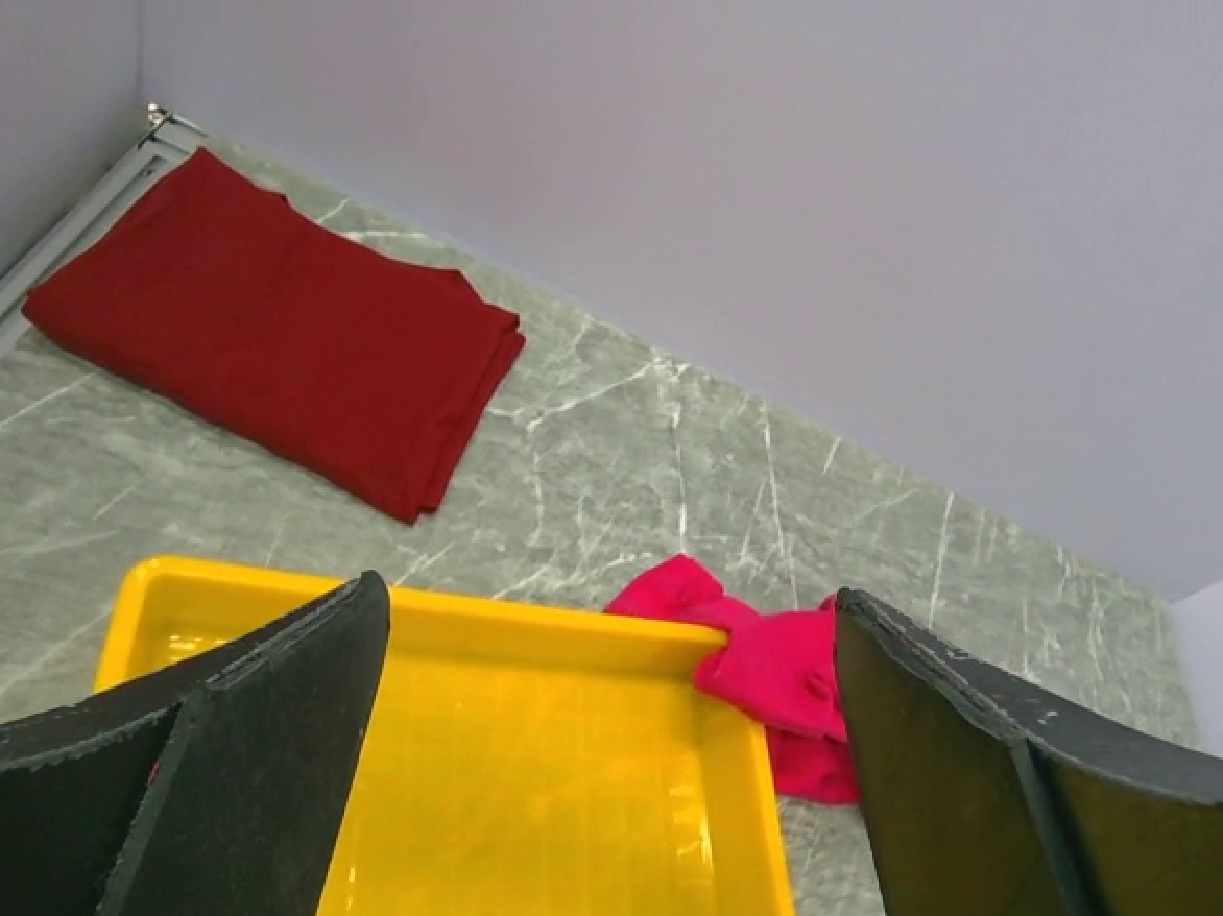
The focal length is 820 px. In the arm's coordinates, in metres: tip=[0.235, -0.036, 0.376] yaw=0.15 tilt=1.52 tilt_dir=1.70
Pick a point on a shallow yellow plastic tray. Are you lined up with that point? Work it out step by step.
Shallow yellow plastic tray: pixel (558, 835)
Going straight down, the gripper lands at: (290, 911)
Offset right in the picture ~ 0.143 m
Offset up in the picture ~ 0.056 m
Picture right, in the arm's axes = (cos(yaw), sin(yaw)) = (cos(0.15), sin(0.15)) = (0.989, 0.149)
Picture up, in the arm's axes = (-sin(yaw), cos(yaw)) = (-0.149, 0.989)
Move = offset right * picture right + offset up * picture up = 0.143 * (0.989, 0.149) + 0.056 * (-0.149, 0.989) = (0.133, 0.077) m
Goal = tip + move = (0.235, -0.036) + (0.133, 0.077) = (0.368, 0.041) m
Length of the move = sqrt(0.133**2 + 0.077**2) = 0.154 m
Lined up (within 0.02 m)? 0.154 >= 0.02, so no
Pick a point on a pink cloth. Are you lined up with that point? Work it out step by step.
Pink cloth: pixel (773, 668)
Going straight down, the gripper lands at: (290, 911)
Offset right in the picture ~ 0.266 m
Offset up in the picture ~ 0.169 m
Picture right, in the arm's axes = (cos(yaw), sin(yaw)) = (cos(0.15), sin(0.15)) = (0.989, 0.149)
Picture up, in the arm's axes = (-sin(yaw), cos(yaw)) = (-0.149, 0.989)
Move = offset right * picture right + offset up * picture up = 0.266 * (0.989, 0.149) + 0.169 * (-0.149, 0.989) = (0.238, 0.207) m
Goal = tip + move = (0.235, -0.036) + (0.238, 0.207) = (0.473, 0.171) m
Length of the move = sqrt(0.238**2 + 0.207**2) = 0.315 m
Lined up (within 0.02 m)? 0.315 >= 0.02, so no
